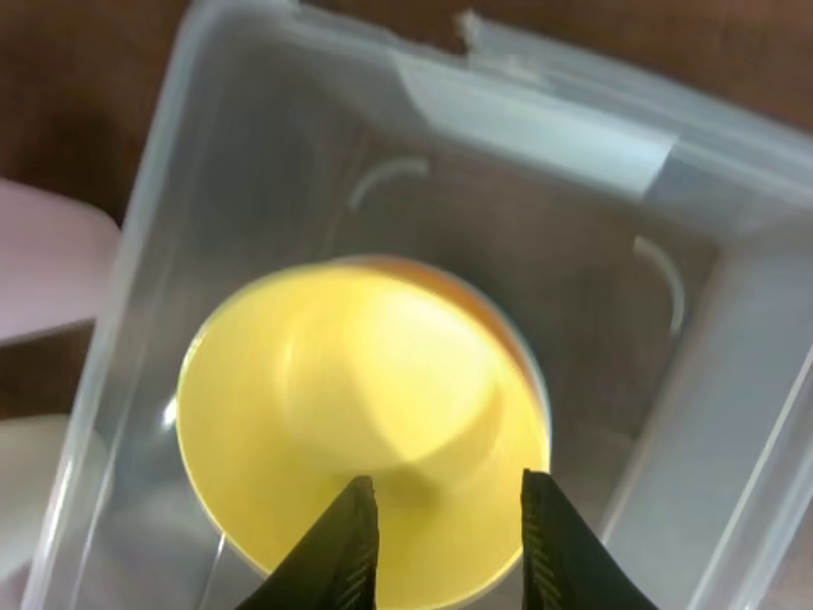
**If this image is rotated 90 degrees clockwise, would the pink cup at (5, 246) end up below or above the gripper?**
above

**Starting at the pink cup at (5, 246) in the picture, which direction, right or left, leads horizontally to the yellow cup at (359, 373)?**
right

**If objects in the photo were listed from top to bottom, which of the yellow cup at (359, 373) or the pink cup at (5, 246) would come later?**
the yellow cup

